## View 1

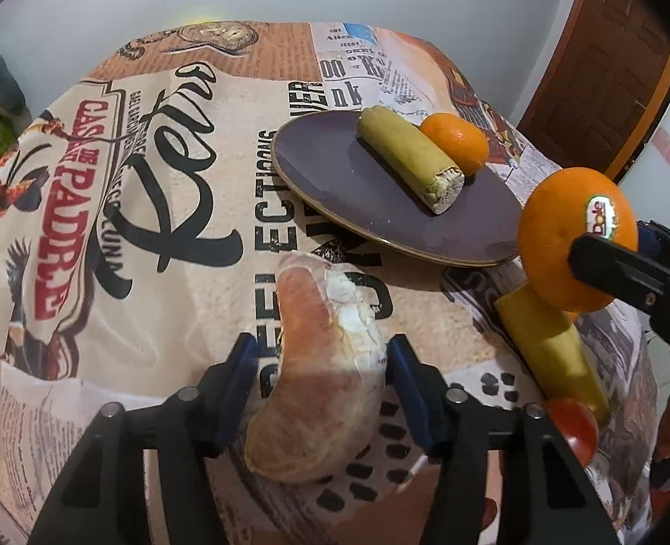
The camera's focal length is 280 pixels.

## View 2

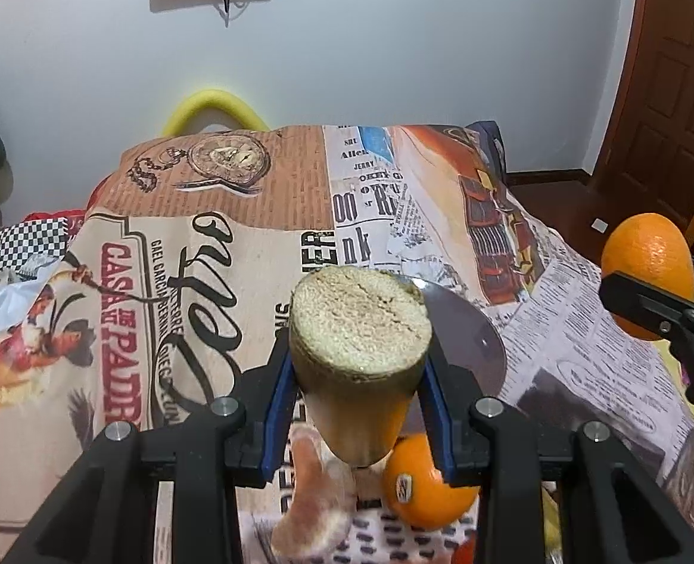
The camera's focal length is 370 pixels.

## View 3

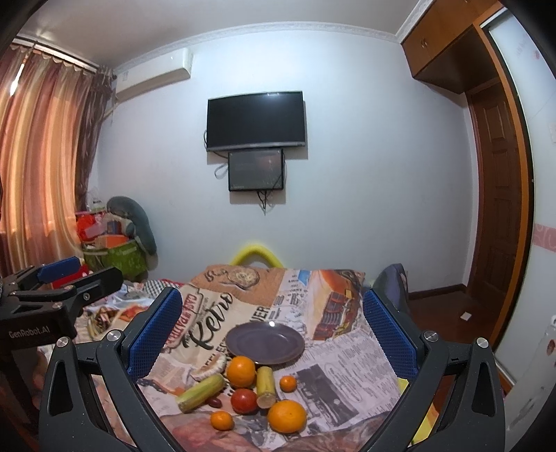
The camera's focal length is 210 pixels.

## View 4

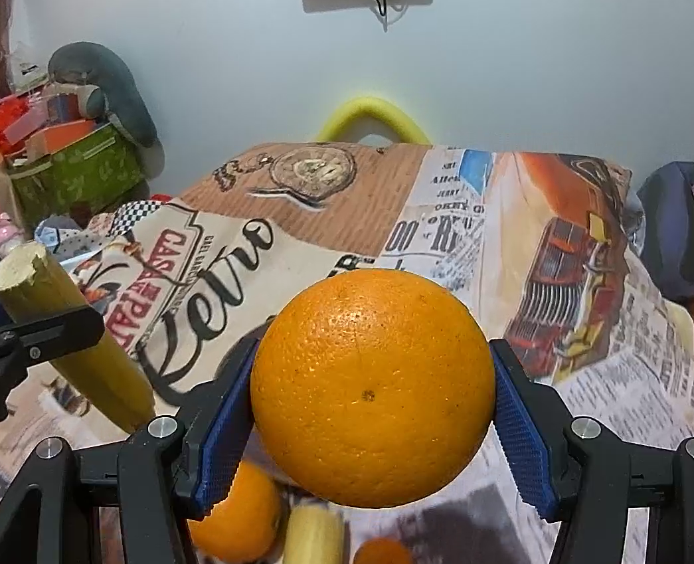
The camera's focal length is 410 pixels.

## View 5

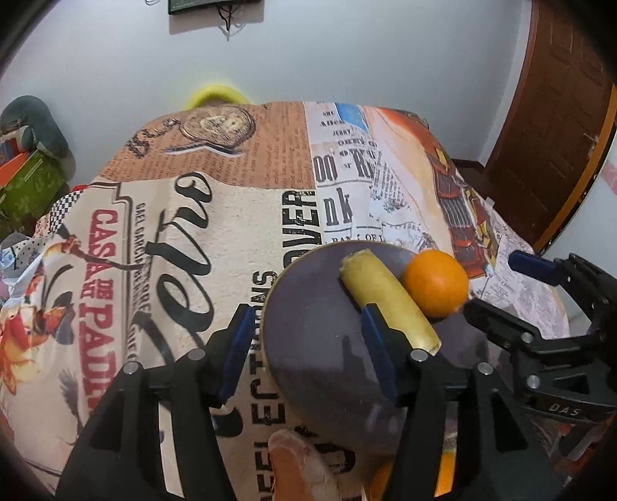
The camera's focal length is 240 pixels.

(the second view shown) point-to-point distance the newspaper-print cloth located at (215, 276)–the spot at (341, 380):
31.2 centimeters
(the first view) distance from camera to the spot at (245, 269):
13.5 centimeters
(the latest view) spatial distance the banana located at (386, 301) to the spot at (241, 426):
13.7 centimeters
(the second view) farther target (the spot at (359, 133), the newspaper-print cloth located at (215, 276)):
The spot at (359, 133)
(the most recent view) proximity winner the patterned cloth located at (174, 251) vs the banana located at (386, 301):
The banana
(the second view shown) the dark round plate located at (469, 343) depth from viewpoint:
32.4 centimeters
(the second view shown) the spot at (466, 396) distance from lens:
8.3 centimeters
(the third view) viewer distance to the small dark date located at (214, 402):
28.2 centimeters
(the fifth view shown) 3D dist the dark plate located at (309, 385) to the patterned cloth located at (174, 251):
16.2 centimeters
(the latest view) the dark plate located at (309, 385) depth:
13.4 centimeters
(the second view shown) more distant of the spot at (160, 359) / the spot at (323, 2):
The spot at (323, 2)
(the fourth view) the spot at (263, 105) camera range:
133.3 centimeters
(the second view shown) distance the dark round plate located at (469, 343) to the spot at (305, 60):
115.3 centimeters
